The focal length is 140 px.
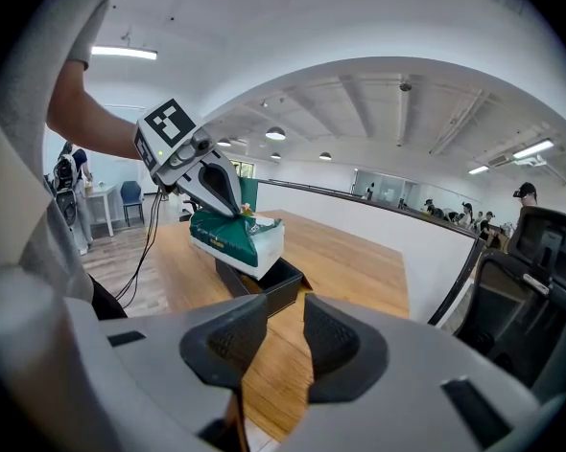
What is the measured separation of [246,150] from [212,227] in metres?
6.57

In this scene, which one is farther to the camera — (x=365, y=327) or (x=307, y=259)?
(x=307, y=259)

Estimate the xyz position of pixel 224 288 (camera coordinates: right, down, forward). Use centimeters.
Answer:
(-15.4, 16.2, 34.7)

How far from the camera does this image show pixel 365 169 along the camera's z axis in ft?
17.03

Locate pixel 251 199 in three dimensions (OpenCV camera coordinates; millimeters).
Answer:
(-358, -302, 1629)

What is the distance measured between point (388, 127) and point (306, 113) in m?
2.92

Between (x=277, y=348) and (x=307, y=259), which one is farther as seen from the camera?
(x=307, y=259)

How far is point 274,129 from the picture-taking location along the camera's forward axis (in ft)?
10.94

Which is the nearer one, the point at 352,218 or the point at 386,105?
the point at 352,218

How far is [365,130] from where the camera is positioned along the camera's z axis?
434.0 centimetres

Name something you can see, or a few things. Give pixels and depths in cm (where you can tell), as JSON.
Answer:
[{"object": "box", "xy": [267, 284]}, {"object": "pack", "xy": [232, 237], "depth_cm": 20.7}]

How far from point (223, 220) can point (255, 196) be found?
140.2 centimetres

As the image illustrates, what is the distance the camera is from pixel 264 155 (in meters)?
6.05

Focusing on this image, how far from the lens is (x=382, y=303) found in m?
0.35

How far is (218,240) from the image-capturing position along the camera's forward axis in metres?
0.21

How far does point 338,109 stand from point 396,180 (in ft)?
11.56

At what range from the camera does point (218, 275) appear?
38.9cm

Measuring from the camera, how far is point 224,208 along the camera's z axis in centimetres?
21.8
